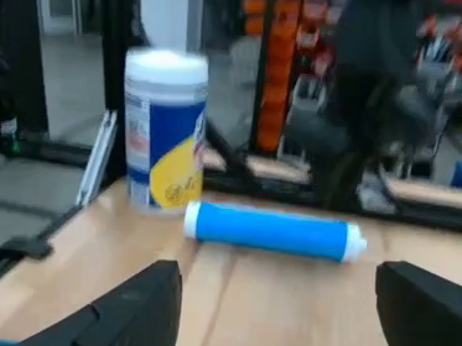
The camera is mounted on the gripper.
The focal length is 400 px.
Am I right that the blue tube near x=242, y=225 is wider than 6.7 cm? Yes or no?

No.

The blue tube near x=242, y=225: how long? [cm]

22.4

Report the depth value at the blue tube near x=242, y=225. [cm]

49.1

